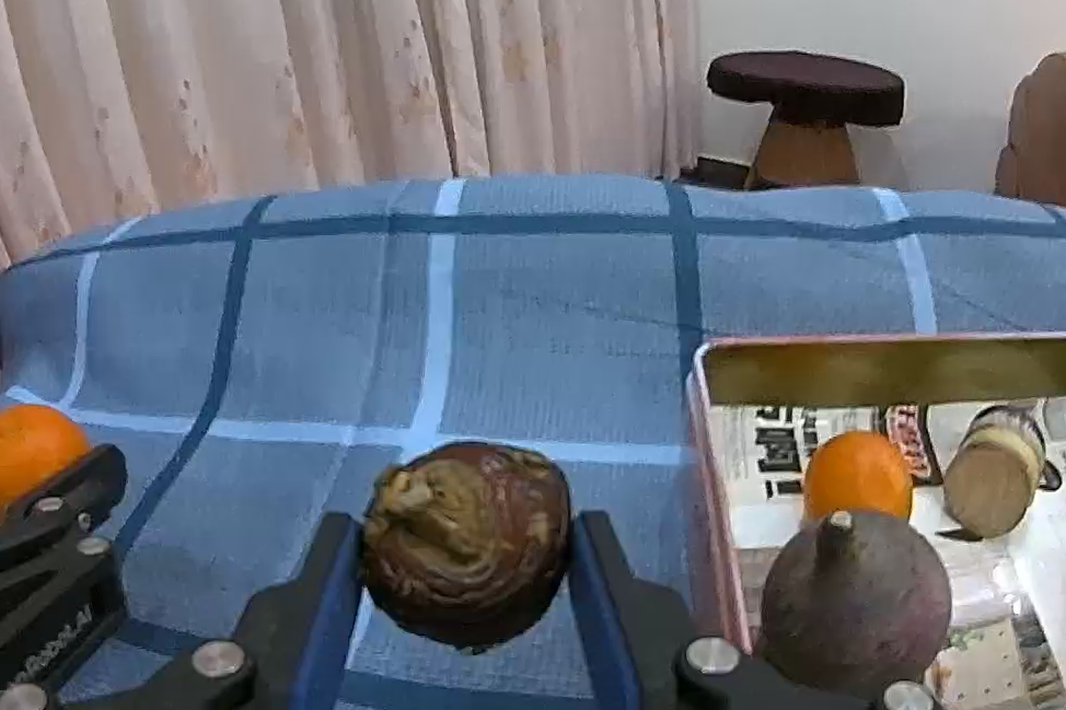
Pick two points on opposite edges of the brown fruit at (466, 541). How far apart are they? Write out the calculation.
Real size ≈ 3.6 cm
Edge pixels: (446, 645), (486, 443)
Apparent size = √((486 - 446)² + (645 - 443)²) = 206 px
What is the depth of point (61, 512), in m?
0.133
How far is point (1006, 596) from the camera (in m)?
0.147
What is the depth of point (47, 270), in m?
0.347
